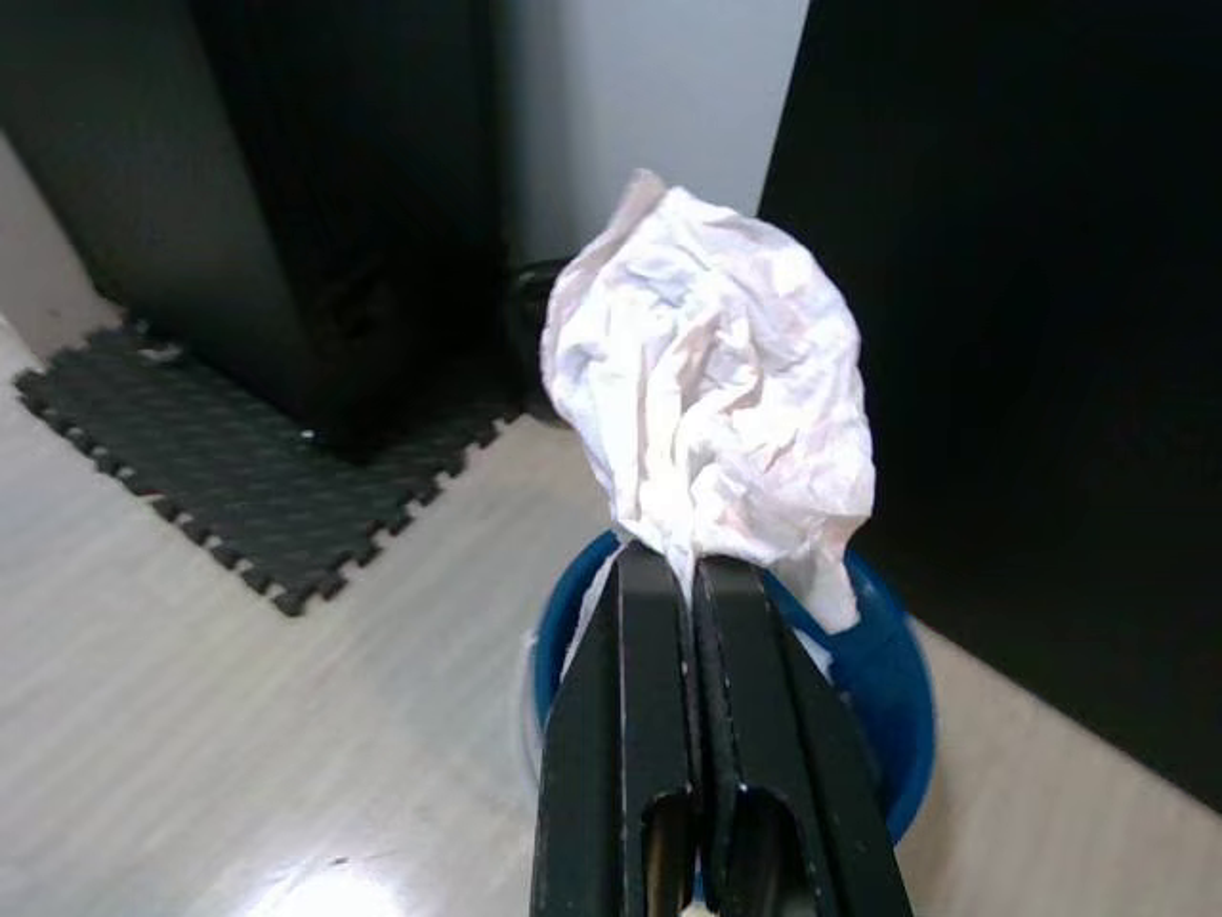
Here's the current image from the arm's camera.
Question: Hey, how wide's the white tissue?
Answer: 0.055 m.

